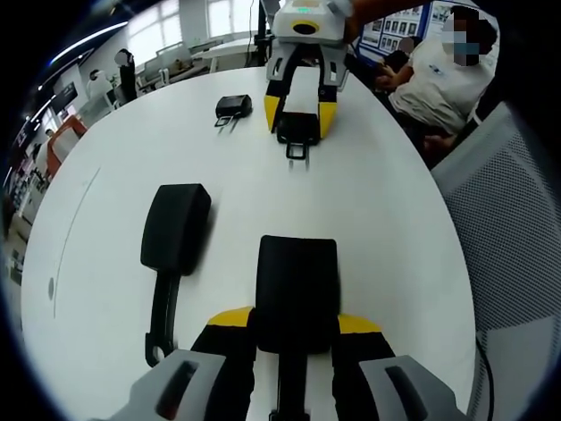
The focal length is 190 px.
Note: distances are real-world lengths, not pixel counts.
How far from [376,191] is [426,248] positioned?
0.079 metres

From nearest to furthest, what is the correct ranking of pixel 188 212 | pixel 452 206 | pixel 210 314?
1. pixel 210 314
2. pixel 188 212
3. pixel 452 206

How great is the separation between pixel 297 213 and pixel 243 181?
0.064m

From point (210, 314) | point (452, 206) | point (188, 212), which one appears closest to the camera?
point (210, 314)

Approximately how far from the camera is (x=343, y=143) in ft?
0.738

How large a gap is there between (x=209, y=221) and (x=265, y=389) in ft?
0.464

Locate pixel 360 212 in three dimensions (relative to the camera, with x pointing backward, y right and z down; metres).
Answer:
(-0.165, 0.074, 0.001)

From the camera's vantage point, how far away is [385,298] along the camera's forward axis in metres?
0.119

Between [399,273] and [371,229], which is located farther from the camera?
[371,229]

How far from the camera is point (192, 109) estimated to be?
301mm

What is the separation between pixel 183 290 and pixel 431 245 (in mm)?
229

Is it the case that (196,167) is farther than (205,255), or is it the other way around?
(196,167)

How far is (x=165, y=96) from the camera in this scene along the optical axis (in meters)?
0.391

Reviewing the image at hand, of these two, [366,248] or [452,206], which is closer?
[366,248]

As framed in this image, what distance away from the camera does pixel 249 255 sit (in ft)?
0.465

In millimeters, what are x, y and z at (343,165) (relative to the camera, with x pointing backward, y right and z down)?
(-200, 69, -51)

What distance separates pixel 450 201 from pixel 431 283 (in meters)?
0.136

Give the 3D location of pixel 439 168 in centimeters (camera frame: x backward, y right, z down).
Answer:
(-19.4, 22.2, -6.6)

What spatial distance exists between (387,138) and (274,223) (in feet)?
0.728

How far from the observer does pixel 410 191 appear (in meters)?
0.182

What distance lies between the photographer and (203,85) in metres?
0.399

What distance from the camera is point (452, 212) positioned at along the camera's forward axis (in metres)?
0.175

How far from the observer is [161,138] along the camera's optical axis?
0.814 feet
